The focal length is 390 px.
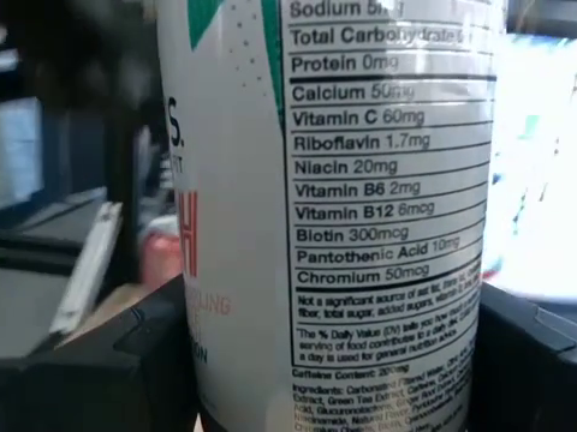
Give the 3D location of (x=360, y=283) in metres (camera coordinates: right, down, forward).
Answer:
(0.010, 0.010, 0.057)

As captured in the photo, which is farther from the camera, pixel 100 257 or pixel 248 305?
pixel 100 257

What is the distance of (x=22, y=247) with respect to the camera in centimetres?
55.5

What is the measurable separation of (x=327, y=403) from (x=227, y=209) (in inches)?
1.35

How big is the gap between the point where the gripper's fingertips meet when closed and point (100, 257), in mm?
406

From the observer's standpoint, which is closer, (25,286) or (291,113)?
(291,113)

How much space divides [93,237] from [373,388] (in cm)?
46.4

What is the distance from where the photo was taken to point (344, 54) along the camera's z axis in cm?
5.0

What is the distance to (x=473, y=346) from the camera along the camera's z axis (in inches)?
2.86

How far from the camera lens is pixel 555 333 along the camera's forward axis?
0.211 feet

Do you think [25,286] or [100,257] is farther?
[25,286]

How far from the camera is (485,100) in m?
0.06

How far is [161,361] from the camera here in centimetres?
6.7

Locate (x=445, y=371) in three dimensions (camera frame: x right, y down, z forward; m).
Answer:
(0.027, 0.026, 0.066)

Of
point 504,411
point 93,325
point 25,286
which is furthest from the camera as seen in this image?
point 25,286

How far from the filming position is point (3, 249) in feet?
1.79

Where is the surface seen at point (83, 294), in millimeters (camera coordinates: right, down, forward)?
(-222, 85, 424)

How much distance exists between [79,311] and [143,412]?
0.41 m

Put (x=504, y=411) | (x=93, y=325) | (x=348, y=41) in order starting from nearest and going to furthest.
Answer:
(x=348, y=41) → (x=504, y=411) → (x=93, y=325)

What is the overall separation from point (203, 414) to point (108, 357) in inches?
1.08

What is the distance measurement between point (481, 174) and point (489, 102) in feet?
0.04

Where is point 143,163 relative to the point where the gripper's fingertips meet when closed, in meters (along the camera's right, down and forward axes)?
(-0.182, -0.080, 0.351)

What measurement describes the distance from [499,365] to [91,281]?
444 mm

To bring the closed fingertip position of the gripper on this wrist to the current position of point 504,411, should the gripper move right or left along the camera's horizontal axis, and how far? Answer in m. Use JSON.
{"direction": "right", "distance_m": 0.028}

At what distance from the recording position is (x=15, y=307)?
1.481 ft

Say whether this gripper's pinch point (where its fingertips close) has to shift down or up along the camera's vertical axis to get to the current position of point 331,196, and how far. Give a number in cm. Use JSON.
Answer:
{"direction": "up", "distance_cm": 2.1}

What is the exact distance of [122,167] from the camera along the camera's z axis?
1.472 feet
